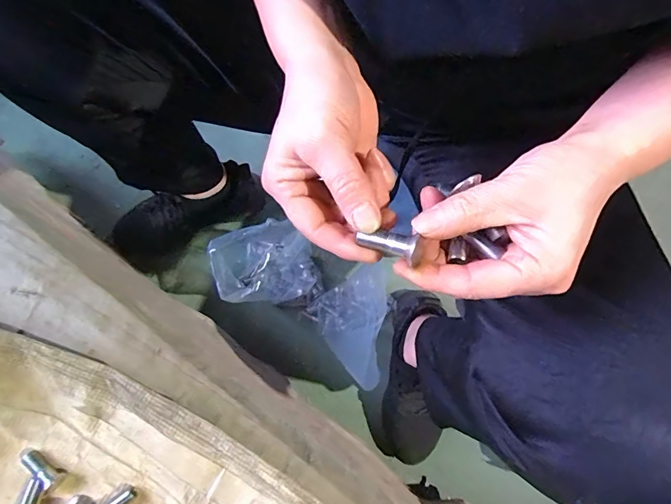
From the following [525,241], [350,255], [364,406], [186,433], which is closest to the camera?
[525,241]

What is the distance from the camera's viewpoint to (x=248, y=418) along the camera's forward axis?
14.35 inches

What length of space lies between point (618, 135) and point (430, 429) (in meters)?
0.510

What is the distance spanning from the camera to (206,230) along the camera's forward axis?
67.9 cm

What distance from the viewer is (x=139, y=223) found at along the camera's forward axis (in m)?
0.645

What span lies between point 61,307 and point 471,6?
1.307ft

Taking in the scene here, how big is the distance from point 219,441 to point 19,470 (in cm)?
17.1

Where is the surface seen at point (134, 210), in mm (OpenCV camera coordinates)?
(-329, -68, 665)

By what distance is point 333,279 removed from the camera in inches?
25.87

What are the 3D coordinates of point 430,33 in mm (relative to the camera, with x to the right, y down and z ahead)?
(54, -124, 230)

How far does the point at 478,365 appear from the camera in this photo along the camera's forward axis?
12.54 inches

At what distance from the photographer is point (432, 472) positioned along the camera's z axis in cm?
61.3

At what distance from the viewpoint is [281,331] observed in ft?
2.220

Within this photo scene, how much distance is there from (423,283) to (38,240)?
39.4 cm

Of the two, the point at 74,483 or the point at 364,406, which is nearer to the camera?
the point at 74,483

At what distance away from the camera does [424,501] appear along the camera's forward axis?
0.581 meters

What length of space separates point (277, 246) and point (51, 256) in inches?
12.09

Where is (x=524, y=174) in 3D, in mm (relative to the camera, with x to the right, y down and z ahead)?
(93, -38, 200)

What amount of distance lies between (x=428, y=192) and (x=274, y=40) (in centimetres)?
13.4

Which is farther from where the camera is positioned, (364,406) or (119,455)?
(364,406)

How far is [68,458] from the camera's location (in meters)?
0.335

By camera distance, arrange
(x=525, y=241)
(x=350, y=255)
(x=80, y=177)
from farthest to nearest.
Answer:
1. (x=80, y=177)
2. (x=350, y=255)
3. (x=525, y=241)

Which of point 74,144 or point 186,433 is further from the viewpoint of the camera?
point 74,144
